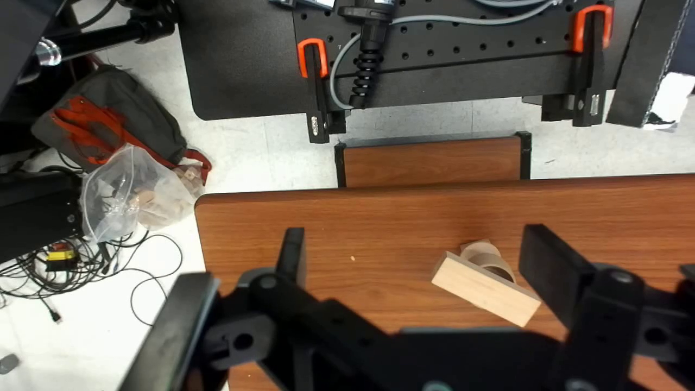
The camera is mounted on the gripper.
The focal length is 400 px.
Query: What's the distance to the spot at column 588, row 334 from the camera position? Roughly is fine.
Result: 9 centimeters
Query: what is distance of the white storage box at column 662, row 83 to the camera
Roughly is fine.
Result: This photo doesn't show any white storage box.
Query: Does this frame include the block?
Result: Yes
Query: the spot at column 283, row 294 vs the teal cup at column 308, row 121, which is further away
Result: I can't find the teal cup in this picture.
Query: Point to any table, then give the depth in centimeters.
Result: column 380, row 217, 44 centimeters
